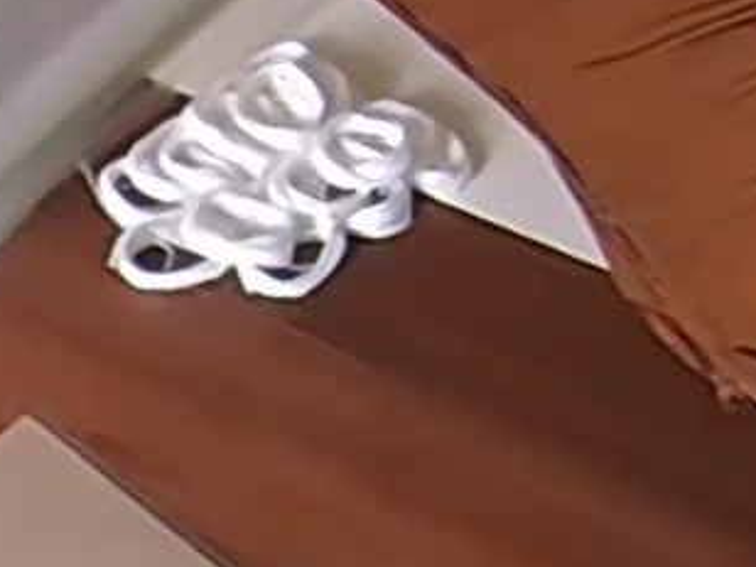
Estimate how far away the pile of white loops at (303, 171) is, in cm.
55.2
